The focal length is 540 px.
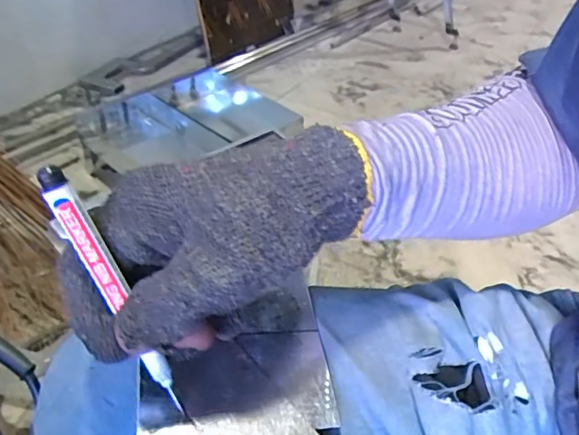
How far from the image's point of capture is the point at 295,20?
2.185 meters

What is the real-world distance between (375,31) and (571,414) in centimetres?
220.2

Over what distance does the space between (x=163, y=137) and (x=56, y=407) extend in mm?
1148

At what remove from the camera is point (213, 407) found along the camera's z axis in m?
0.266

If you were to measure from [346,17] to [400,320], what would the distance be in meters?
2.258

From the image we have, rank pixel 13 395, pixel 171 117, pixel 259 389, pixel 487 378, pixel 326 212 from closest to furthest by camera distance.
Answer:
pixel 326 212, pixel 259 389, pixel 487 378, pixel 13 395, pixel 171 117

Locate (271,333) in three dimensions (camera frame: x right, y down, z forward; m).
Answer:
(-0.010, 0.066, 0.304)

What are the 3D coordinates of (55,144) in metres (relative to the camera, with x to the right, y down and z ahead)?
(-0.633, -0.197, 1.452)

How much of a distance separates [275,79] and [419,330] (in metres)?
1.700

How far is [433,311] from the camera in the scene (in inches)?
13.26

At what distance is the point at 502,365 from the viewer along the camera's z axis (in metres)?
0.320

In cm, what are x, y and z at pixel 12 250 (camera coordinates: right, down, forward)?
(-54.2, 6.4, 104.6)

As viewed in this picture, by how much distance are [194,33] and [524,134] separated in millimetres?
1998

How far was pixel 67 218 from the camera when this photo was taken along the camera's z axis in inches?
8.39

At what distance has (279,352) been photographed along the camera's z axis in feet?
0.974

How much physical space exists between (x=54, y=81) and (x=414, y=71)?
1.285 metres

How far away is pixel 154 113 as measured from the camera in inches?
55.08

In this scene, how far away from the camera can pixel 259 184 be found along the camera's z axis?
229 millimetres

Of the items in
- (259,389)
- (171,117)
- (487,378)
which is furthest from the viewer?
(171,117)

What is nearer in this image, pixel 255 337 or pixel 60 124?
pixel 255 337

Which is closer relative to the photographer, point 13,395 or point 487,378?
point 487,378

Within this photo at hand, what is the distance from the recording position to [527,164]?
0.316 meters
